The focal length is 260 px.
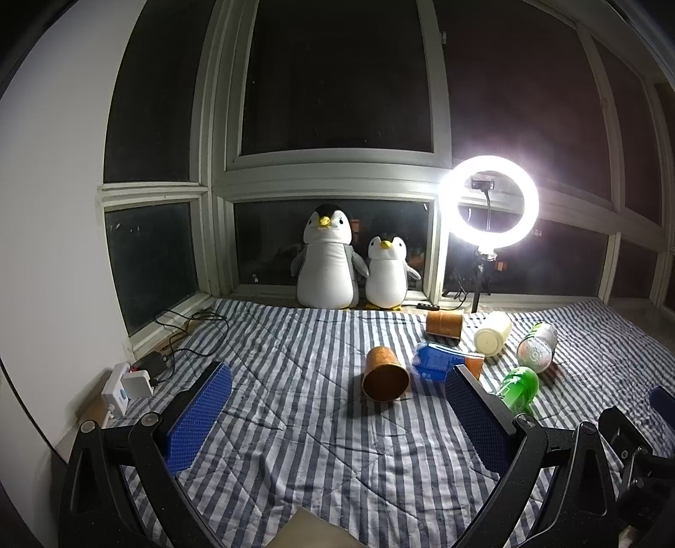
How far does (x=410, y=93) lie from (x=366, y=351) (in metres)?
0.756

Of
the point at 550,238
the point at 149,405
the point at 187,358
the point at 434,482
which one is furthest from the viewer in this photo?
the point at 550,238

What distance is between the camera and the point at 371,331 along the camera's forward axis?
0.609 meters

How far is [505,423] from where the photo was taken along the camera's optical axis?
0.063 meters

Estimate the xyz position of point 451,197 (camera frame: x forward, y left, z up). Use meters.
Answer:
(0.596, -0.291, 0.229)

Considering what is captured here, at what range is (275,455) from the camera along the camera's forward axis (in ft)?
0.928

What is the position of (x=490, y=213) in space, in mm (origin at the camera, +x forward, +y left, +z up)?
(665, -460, 221)

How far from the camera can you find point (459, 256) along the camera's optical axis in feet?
2.530

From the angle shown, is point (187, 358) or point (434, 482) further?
point (187, 358)

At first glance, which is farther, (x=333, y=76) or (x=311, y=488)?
(x=333, y=76)

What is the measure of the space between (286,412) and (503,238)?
67.4cm

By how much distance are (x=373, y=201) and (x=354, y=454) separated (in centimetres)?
68.6

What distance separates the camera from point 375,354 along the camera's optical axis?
43.0 centimetres

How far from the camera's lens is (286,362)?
491 mm

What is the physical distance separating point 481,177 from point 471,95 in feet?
1.016

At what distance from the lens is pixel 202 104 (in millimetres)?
607

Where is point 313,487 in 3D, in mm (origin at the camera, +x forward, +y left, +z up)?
(239, 29, -238)

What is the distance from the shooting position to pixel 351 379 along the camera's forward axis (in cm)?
44.8

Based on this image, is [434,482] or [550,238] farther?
[550,238]

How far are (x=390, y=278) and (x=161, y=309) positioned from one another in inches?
26.51

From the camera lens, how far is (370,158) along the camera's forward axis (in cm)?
67.9

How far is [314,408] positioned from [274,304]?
0.453 metres

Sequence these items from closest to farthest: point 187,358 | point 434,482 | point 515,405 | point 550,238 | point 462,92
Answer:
point 434,482 → point 515,405 → point 187,358 → point 462,92 → point 550,238
